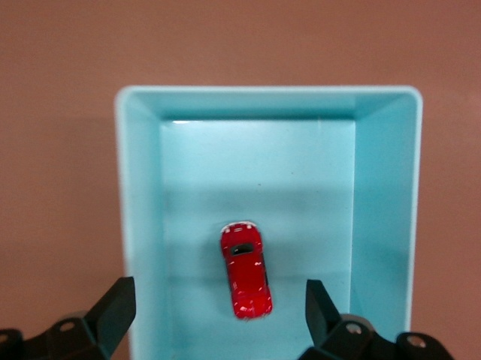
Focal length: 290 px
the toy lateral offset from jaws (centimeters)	1.5 to the right
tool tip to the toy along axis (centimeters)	12.6
